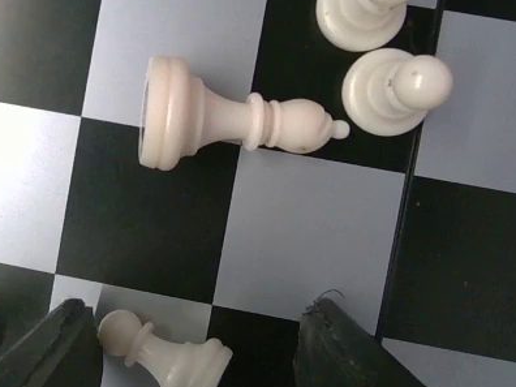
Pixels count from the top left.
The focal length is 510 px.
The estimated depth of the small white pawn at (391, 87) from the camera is 8.0 cm.
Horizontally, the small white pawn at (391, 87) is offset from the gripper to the right.
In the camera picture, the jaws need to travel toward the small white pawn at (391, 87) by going up.
